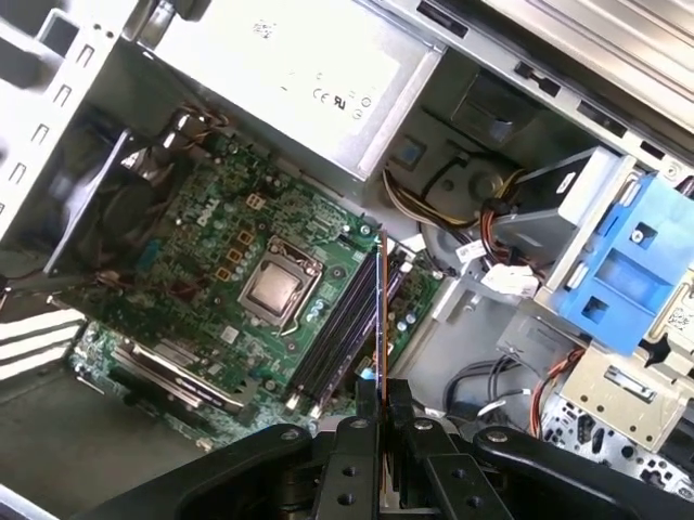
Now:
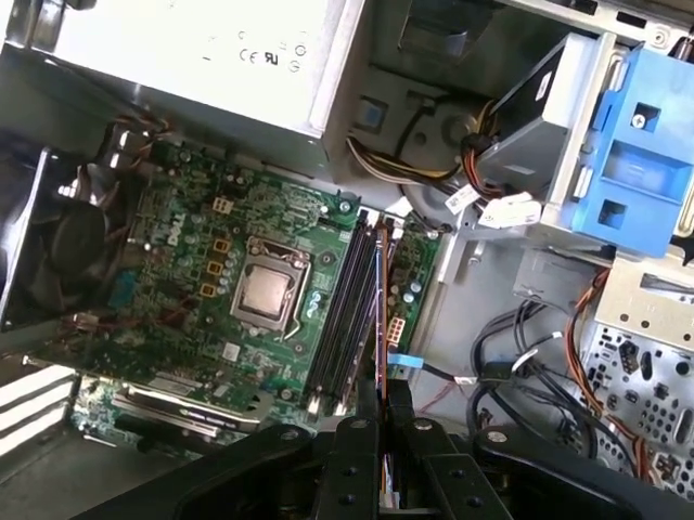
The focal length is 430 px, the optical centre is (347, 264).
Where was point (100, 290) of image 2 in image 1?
[130, 253]
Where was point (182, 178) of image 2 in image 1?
[225, 167]
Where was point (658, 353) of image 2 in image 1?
[611, 433]
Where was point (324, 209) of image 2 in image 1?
[346, 228]
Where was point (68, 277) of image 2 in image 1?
[109, 239]
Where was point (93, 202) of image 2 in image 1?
[145, 174]
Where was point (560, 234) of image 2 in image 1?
[547, 313]
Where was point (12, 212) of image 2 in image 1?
[83, 177]
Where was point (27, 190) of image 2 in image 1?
[101, 161]
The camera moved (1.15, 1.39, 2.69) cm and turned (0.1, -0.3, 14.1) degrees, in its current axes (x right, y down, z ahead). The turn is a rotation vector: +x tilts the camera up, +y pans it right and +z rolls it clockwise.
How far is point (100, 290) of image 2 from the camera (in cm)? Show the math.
Match in image 1: (130, 253)
Lens distortion: small
Without the rotation = (130, 253) rotated by (-0.1, 0.3, -14.1) degrees = (137, 307)
Parallax in x = 137 - 100 = 37 px
Pixels from centre = 137 - 347 = -210 px
Depth = (focal length * move right - pixels from centre * move ahead) / parallax = (430 * 1.15 - (-210) * 2.69) / 37 = (494.5 - (-564.9)) / 37 = 1059.4 / 37 = 28.6 cm
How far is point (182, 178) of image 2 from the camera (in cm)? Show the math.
Match in image 1: (225, 167)
Lens distortion: small
Without the rotation = (225, 167) rotated by (-0.1, 0.3, -14.1) degrees = (208, 200)
Parallax in x = 208 - 182 = 26 px
Pixels from centre = 208 - 347 = -139 px
Depth = (focal length * move right - pixels from centre * move ahead) / parallax = (430 * 1.15 - (-139) * 2.69) / 26 = (494.5 - (-373.91)) / 26 = 868.41 / 26 = 33.4 cm
